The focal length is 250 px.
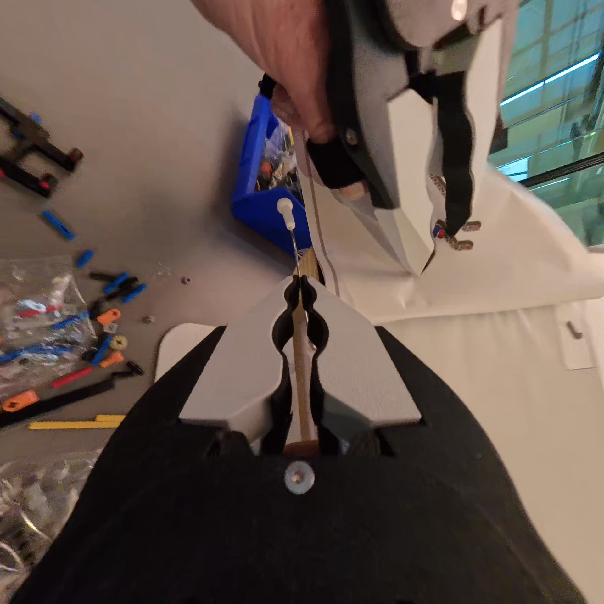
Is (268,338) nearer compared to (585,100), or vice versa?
(268,338)

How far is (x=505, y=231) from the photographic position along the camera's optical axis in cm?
17.9

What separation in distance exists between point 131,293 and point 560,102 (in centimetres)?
690.5

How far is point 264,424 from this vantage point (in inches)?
2.78

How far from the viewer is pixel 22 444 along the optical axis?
172 mm

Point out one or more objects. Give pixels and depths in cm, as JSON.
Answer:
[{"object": "white cap", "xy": [284, 209], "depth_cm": 17.8}, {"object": "black partial assembly", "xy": [55, 153], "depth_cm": 20.3}, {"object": "wooden strip", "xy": [300, 366], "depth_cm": 15.5}, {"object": "long black beam", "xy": [59, 401], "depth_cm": 18.5}]

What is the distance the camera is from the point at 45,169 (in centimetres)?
20.3

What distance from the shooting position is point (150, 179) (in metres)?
0.267

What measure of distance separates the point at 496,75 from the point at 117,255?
0.291 meters

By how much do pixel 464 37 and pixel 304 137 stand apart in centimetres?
8.0

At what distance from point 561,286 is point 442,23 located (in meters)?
0.172

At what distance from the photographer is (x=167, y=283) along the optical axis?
0.265 meters

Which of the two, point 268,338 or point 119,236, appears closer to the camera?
point 268,338

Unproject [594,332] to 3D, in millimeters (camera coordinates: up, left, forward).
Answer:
(-23, -216, 188)

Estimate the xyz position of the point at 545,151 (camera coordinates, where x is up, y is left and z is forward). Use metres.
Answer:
(2.551, -4.128, 4.294)

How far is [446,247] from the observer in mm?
172

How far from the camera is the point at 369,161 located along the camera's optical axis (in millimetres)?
99

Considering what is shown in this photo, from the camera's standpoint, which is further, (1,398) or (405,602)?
(1,398)
